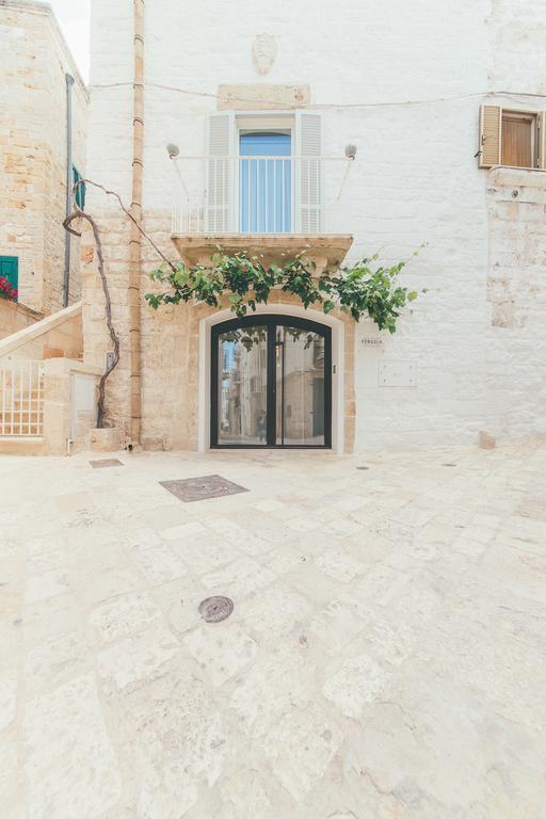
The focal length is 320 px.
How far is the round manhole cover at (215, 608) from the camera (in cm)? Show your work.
Endpoints: (198, 609), (233, 609)
Actual size ≈ 15.9 cm
Apparent size = 233 - 198 = 35 px
Depth = focal length × actual size / apparent size = 320 × 15.9 / 35 = 145.4 cm
